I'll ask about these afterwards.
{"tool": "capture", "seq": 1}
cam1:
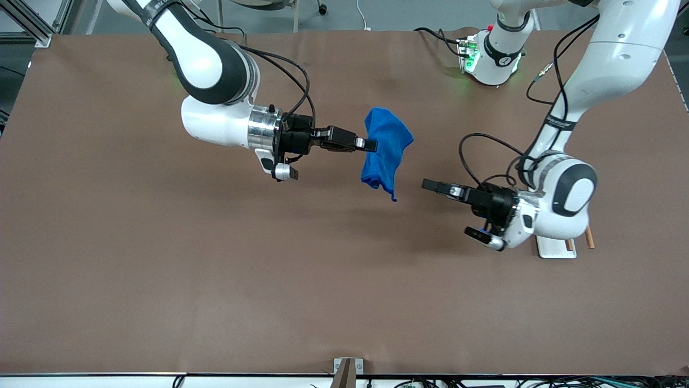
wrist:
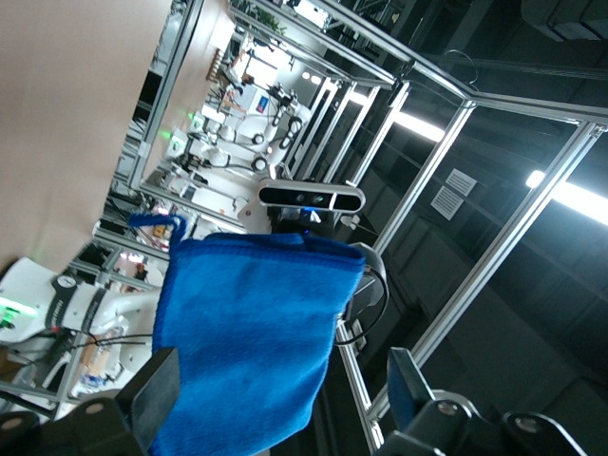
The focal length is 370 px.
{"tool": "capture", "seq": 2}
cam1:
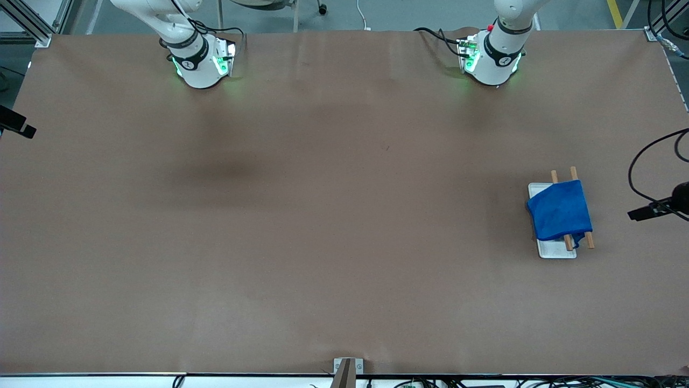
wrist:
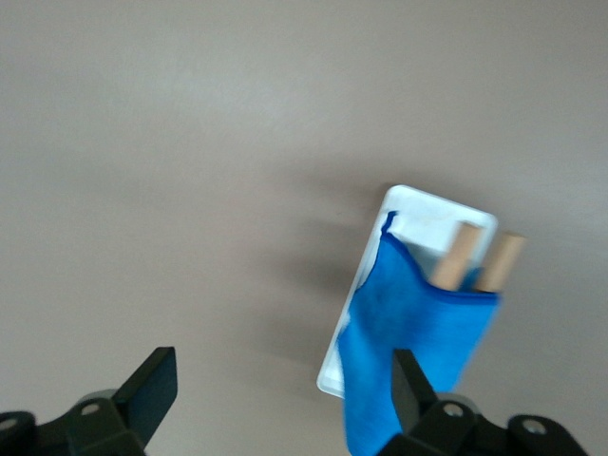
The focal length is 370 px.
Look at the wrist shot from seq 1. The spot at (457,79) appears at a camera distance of 136 centimetres.
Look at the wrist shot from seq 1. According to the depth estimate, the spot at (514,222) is 98 centimetres from the camera.
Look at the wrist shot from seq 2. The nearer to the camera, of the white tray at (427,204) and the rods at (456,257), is the rods.
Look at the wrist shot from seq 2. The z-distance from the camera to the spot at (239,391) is 43 centimetres.
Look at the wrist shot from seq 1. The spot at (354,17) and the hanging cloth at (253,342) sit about 133 centimetres from each other.
